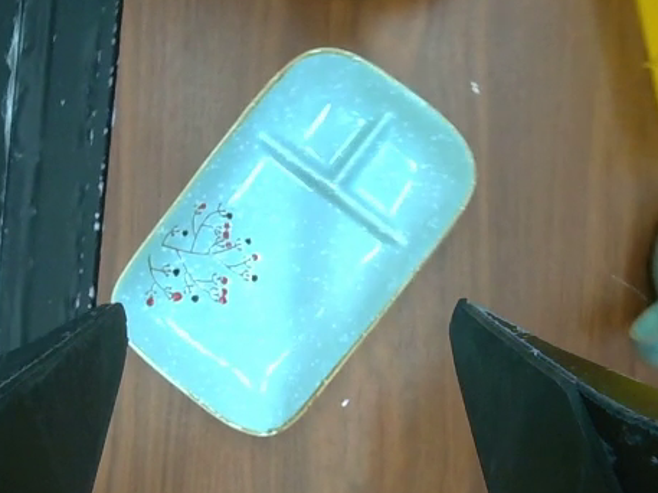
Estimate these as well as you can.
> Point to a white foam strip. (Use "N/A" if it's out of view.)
N/A
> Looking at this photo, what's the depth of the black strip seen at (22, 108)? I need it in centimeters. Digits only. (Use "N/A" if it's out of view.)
34.5
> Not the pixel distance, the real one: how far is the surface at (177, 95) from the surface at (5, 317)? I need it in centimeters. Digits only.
17.7
